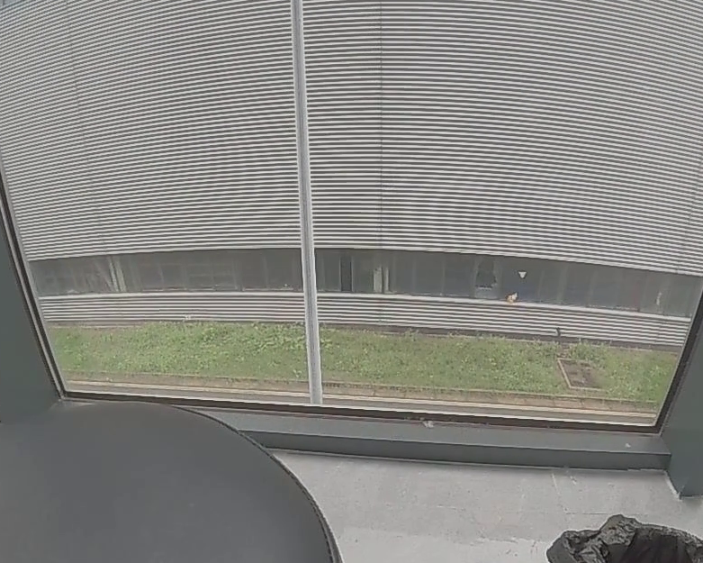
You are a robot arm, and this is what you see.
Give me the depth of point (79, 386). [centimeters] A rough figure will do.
100 cm
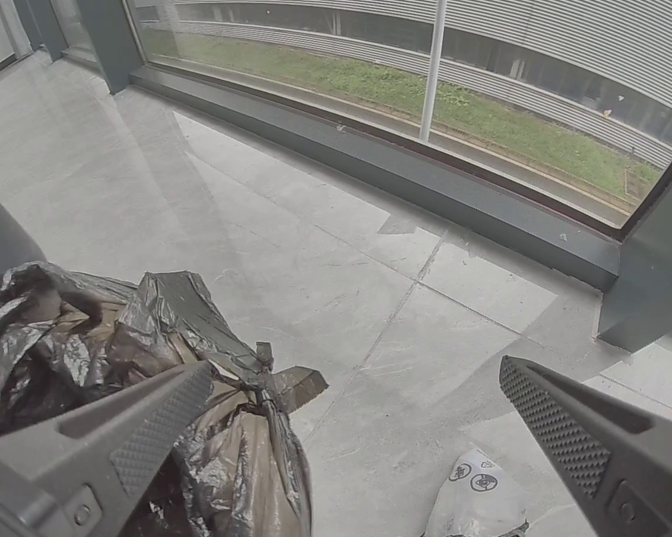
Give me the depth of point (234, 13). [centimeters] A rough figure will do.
47 cm
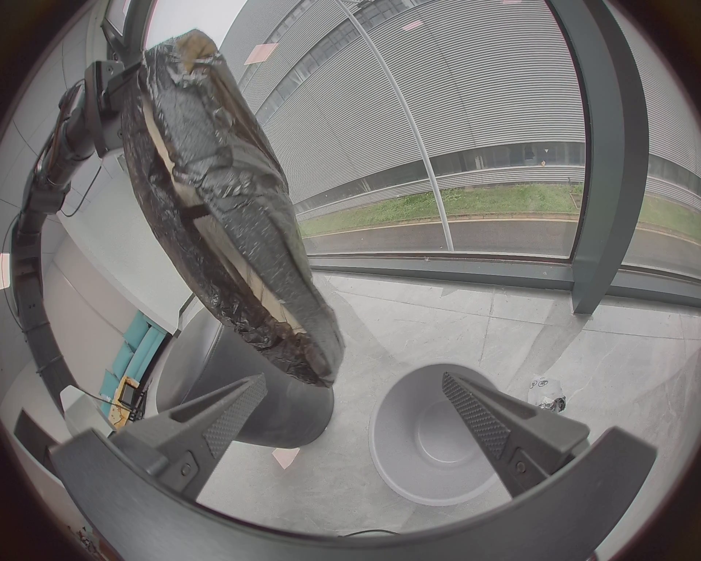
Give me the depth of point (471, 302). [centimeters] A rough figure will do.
55 cm
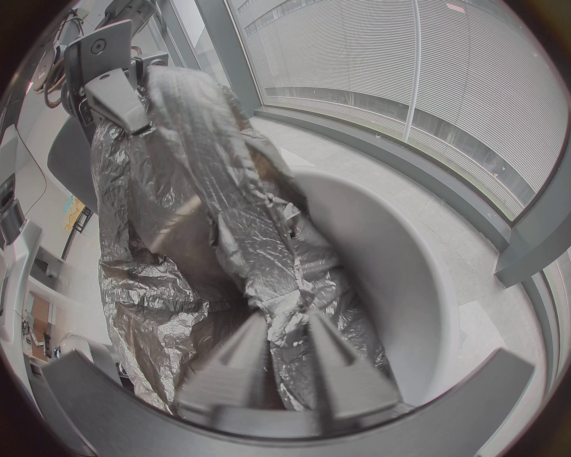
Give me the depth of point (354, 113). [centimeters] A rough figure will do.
46 cm
